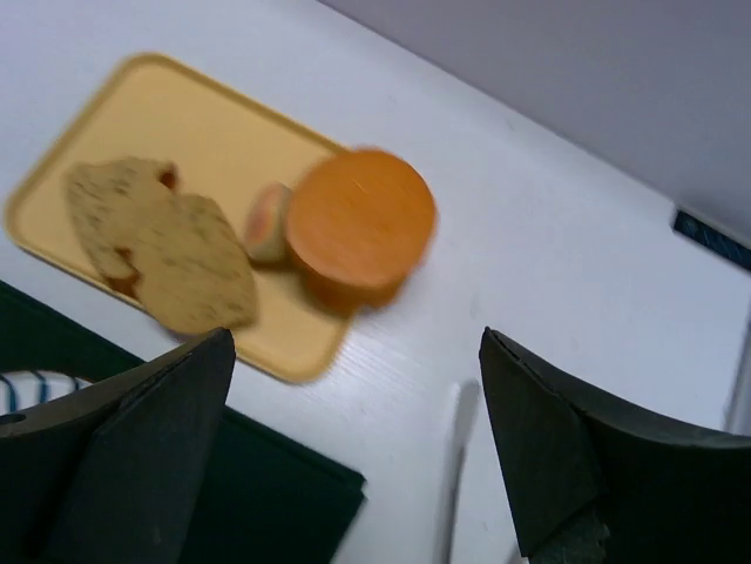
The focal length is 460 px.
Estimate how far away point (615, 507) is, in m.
0.068
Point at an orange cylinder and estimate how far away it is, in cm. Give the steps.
Position in the image: (360, 222)
Opposite edges: (304, 175), (417, 266)
Size in the image = sqrt((417 - 304)^2 + (266 - 175)^2) = 145 px
Physical size ≈ 10.9 cm
Depth = focal length * physical size / size in the image = 460 * 10.9 / 145 = 34.6 cm
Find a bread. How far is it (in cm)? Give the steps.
Position in the image: (166, 247)
Opposite edges: (139, 273), (245, 254)
Size in the image = sqrt((245 - 139)^2 + (273 - 254)^2) = 108 px
Physical size ≈ 8.2 cm
Depth = focal length * physical size / size in the image = 460 * 8.2 / 108 = 34.9 cm
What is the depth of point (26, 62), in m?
0.427
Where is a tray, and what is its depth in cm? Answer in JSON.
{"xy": [177, 106], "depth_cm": 44.0}
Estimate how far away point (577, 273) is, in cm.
46.6
